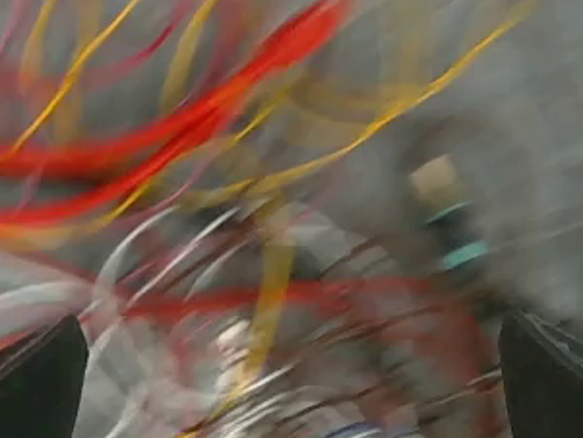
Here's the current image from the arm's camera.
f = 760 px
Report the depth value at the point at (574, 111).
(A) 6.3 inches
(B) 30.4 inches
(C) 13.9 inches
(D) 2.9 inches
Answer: (C)
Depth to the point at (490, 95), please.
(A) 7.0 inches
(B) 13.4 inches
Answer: (B)
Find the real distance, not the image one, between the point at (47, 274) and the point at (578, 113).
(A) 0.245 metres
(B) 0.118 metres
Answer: (A)
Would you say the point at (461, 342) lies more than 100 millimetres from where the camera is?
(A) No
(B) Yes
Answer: (B)
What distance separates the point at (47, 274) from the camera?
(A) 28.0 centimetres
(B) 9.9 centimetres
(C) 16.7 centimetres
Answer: (A)
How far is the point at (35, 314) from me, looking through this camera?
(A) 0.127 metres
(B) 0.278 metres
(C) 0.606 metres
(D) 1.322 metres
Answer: (B)
